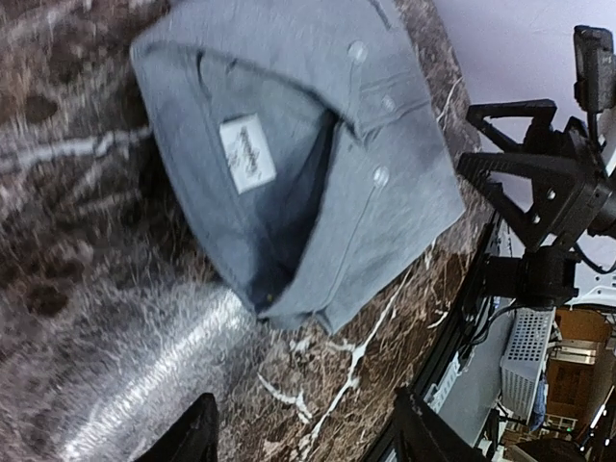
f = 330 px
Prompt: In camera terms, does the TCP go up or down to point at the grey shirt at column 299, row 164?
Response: up

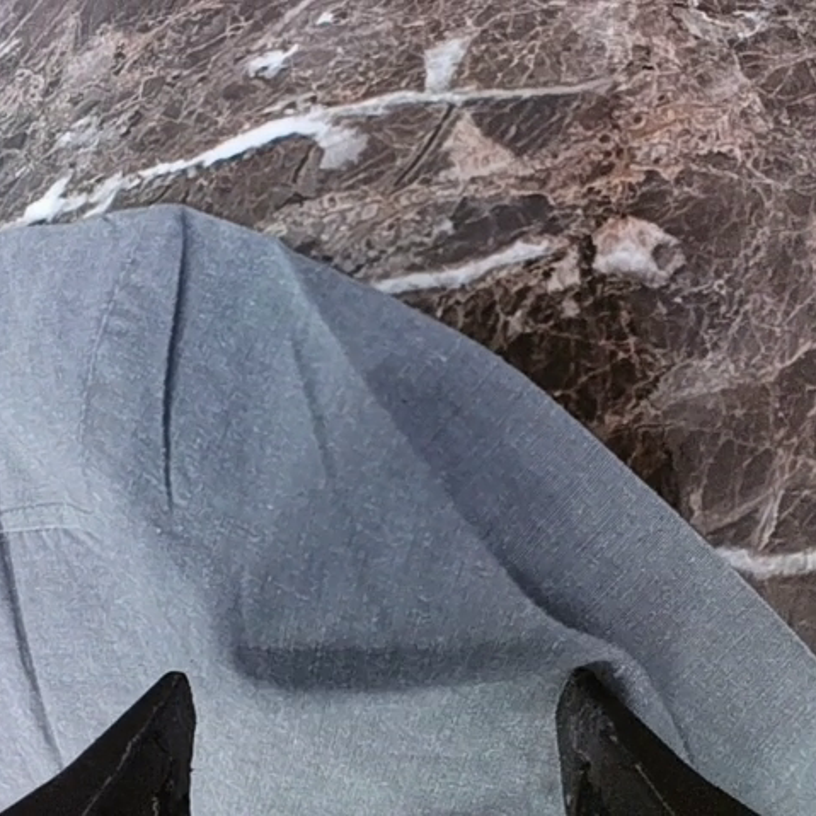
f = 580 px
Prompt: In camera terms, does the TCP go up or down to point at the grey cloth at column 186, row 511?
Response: up

